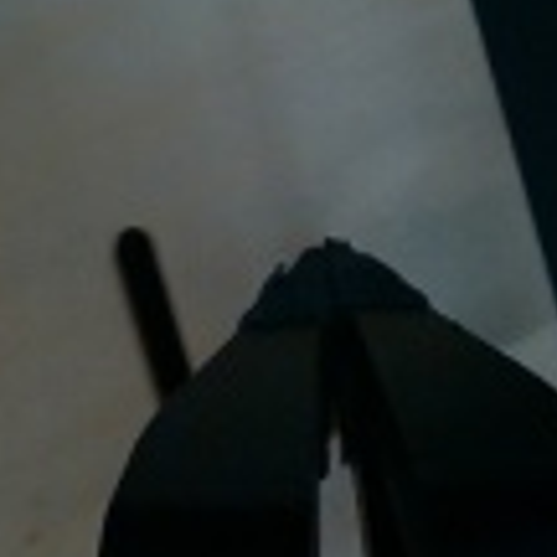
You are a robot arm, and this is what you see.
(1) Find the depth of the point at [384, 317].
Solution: Approx. 0.111 meters
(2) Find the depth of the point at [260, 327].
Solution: Approx. 0.109 meters
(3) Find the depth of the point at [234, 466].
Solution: Approx. 0.082 meters
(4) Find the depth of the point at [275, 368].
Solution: Approx. 0.099 meters
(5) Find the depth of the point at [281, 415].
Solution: Approx. 0.090 meters
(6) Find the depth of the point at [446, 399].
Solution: Approx. 0.091 meters
